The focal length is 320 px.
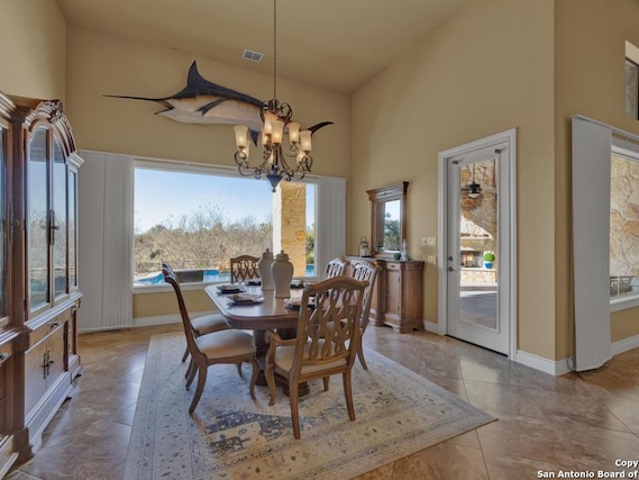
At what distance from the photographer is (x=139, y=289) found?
15.2 feet

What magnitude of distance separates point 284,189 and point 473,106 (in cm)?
333

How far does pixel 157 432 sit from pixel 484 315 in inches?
131

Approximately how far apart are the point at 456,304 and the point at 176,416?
3.24m

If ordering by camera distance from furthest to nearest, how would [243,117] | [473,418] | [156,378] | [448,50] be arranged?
[243,117], [448,50], [156,378], [473,418]

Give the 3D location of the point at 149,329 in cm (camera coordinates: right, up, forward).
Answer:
(-232, -124, 445)

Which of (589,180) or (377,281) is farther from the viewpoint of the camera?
(377,281)

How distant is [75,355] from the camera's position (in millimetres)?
2838

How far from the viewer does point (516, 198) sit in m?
3.16

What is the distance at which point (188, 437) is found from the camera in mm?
1999

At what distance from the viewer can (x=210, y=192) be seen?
517 centimetres

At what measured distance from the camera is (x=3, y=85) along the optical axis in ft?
8.87

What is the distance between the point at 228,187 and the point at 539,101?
14.1 feet

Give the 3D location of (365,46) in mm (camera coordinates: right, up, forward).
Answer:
(683, 2837, 4639)

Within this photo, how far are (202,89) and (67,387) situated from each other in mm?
4103

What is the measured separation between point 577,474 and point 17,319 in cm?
312

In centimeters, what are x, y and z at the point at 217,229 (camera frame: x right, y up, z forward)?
(-165, 16, 521)

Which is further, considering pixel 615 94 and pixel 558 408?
pixel 615 94

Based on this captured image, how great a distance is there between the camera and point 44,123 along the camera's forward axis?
213cm

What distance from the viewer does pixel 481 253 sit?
369 centimetres

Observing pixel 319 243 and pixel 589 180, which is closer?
pixel 589 180

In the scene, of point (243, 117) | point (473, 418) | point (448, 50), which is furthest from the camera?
point (243, 117)

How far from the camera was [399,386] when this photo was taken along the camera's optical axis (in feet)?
8.71
